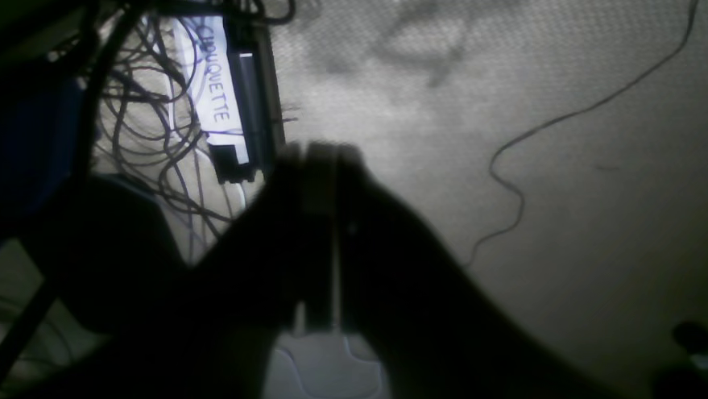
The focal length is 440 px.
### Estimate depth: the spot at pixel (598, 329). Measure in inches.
35.5 inches

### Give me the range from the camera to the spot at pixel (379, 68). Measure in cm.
59.8 centimeters

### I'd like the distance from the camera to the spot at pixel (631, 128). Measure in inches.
26.0 inches

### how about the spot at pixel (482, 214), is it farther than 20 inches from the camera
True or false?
True

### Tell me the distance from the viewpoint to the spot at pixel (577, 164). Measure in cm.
69.0 centimeters

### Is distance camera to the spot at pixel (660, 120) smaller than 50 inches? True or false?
True

